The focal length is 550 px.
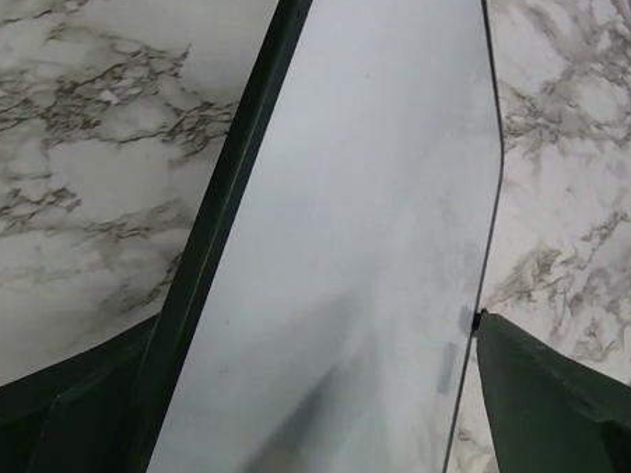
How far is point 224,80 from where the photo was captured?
0.326 metres

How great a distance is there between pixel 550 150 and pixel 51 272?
0.434m

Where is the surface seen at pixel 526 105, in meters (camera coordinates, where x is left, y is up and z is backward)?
(-0.194, 0.120, -0.494)

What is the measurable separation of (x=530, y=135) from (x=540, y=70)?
0.074 meters

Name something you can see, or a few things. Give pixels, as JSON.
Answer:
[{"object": "whiteboard", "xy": [353, 267]}]

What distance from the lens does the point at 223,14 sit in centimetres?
33.3

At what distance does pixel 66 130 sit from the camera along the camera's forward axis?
0.901 ft

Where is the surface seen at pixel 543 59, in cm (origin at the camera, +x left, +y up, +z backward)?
(-22.2, 17.2, -52.3)

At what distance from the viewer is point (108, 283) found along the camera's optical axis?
273mm

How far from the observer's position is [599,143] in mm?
561

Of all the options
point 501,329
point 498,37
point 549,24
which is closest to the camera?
point 501,329

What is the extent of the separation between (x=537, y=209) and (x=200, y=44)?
12.60 inches

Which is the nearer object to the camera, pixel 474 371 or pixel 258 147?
pixel 258 147

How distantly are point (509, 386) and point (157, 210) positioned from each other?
0.719ft

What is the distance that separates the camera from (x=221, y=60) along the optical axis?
32.8 centimetres

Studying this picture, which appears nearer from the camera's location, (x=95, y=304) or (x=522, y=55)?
(x=95, y=304)

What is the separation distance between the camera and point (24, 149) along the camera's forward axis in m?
0.263

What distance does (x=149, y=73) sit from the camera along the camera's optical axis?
302mm
